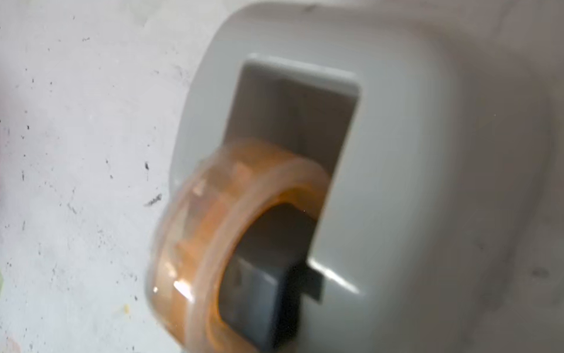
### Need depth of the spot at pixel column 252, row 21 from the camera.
74mm.

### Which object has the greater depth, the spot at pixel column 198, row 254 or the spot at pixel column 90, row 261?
The spot at pixel column 90, row 261.

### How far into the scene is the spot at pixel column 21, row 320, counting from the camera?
229mm.

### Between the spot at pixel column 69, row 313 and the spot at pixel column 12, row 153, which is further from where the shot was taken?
The spot at pixel column 12, row 153.

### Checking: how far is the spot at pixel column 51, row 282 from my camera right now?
207mm.

